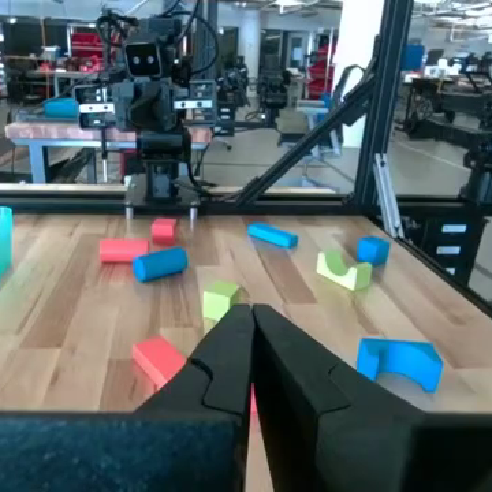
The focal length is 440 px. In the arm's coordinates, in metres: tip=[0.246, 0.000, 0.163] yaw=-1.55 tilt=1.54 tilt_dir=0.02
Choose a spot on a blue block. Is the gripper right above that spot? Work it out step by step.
Blue block: at (401, 357)
Going straight down, the gripper lands: below the picture
Offset right in the picture ≈ 0.150 m
Offset up in the picture ≈ 0.223 m
Picture right, in the arm's axes = (cos(yaw), sin(yaw)) = (cos(-1.55), sin(-1.55)) = (0.021, -1.000)
Picture up, in the arm's axes = (-sin(yaw), cos(yaw)) = (1.000, 0.021)
Move = offset right × picture right + offset up × picture up = 0.150 × (0.021, -1.000) + 0.223 × (1.000, 0.021) = (0.226, -0.145) m
Goal = tip + move = (0.246, 0.000) + (0.226, -0.145) = (0.472, -0.145) m
Length of the move = √(0.226² + (-0.145)²) = 0.269 m
Lined up (within 0.02 m)? 0.269 ≥ 0.02, so no
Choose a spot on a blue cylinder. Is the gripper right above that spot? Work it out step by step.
Blue cylinder: at (155, 265)
Going straight down, the gripper lands: below the picture
Offset right in the picture ≈ -0.081 m
Offset up in the picture ≈ 0.379 m
Picture right, in the arm's axes = (cos(yaw), sin(yaw)) = (cos(-1.55), sin(-1.55)) = (0.021, -1.000)
Picture up, in the arm's axes = (-sin(yaw), cos(yaw)) = (1.000, 0.021)
Move = offset right × picture right + offset up × picture up = -0.081 × (0.021, -1.000) + 0.379 × (1.000, 0.021) = (0.377, 0.089) m
Goal = tip + move = (0.246, 0.000) + (0.377, 0.089) = (0.623, 0.089) m
Length of the move = √(0.377² + 0.089²) = 0.387 m
Lined up (within 0.02 m)? 0.387 ≥ 0.02, so no
